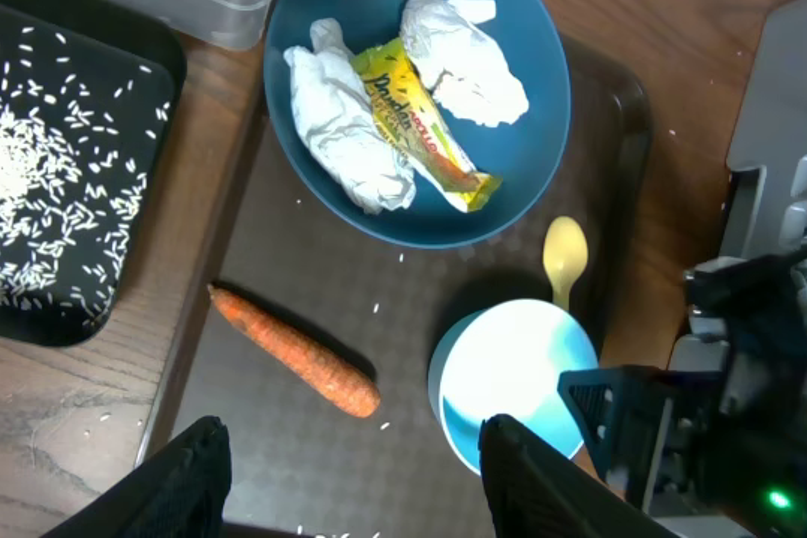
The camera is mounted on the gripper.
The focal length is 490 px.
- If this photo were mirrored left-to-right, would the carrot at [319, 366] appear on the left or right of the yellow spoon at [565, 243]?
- Right
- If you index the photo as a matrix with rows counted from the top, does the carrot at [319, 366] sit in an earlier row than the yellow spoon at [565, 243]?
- No
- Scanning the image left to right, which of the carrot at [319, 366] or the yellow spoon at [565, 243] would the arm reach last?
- The yellow spoon
